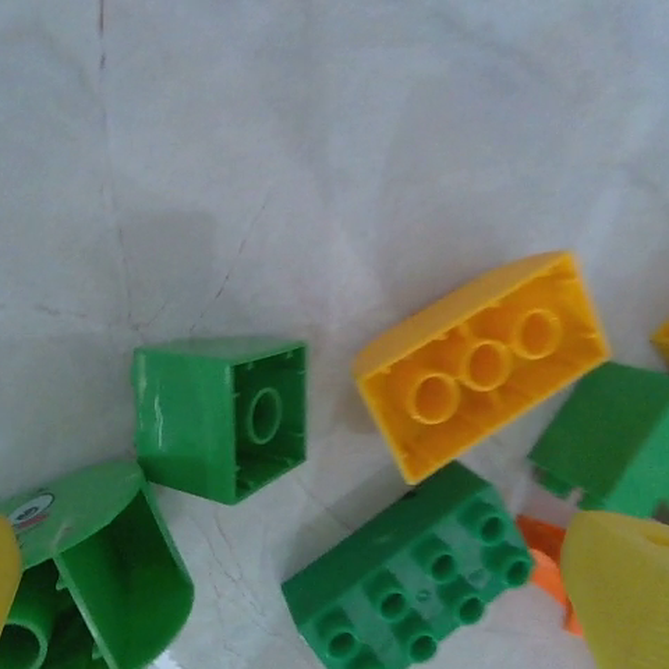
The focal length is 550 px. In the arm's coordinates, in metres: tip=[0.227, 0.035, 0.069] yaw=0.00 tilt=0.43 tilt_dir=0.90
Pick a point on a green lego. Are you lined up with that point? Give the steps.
Green lego: at (418, 574)
Where the gripper would land: (251, 479)
Offset right in the picture ≈ 0.045 m
Offset up in the picture ≈ -0.034 m
Picture right, in the arm's axes = (cos(yaw), sin(yaw)) = (cos(0.00), sin(0.00)) = (1.000, 0.000)
Picture up, in the arm's axes = (-sin(yaw), cos(yaw)) = (0.000, 1.000)
Move = offset right × picture right + offset up × picture up = 0.045 × (1.000, 0.000) + (-0.034) × (0.000, 1.000) = (0.045, -0.034) m
Target = tip + move = (0.227, 0.035) + (0.045, -0.034) = (0.272, 0.001) m
Length of the move = √(0.045² + (-0.034)²) = 0.056 m
Lined up (within 0.02 m)? 0.056 ≥ 0.02, so no
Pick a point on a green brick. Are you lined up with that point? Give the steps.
Green brick: at (641, 439)
Where the gripper would land: (251, 479)
Offset right in the picture ≈ 0.101 m
Offset up in the picture ≈ 0.001 m
Picture right, in the arm's axes = (cos(yaw), sin(yaw)) = (cos(0.00), sin(0.00)) = (1.000, 0.000)
Picture up, in the arm's axes = (-sin(yaw), cos(yaw)) = (0.000, 1.000)
Move = offset right × picture right + offset up × picture up = 0.101 × (1.000, 0.000) + 0.001 × (0.000, 1.000) = (0.101, 0.001) m
Target = tip + move = (0.227, 0.035) + (0.101, 0.001) = (0.328, 0.036) m
Length of the move = √(0.101² + 0.001²) = 0.101 m
Lined up (within 0.02 m)? 0.101 ≥ 0.02, so no
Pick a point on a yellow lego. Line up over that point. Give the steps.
Yellow lego: at (442, 379)
Where the gripper would land: (251, 479)
Offset right in the picture ≈ 0.048 m
Offset up in the picture ≈ 0.019 m
Picture right, in the arm's axes = (cos(yaw), sin(yaw)) = (cos(0.00), sin(0.00)) = (1.000, 0.000)
Picture up, in the arm's axes = (-sin(yaw), cos(yaw)) = (0.000, 1.000)
Move = offset right × picture right + offset up × picture up = 0.048 × (1.000, 0.000) + 0.019 × (0.000, 1.000) = (0.048, 0.019) m
Target = tip + move = (0.227, 0.035) + (0.048, 0.019) = (0.275, 0.054) m
Length of the move = √(0.048² + 0.019²) = 0.052 m
Lined up already (within 0.02 m)? 0.052 ≥ 0.02, so no
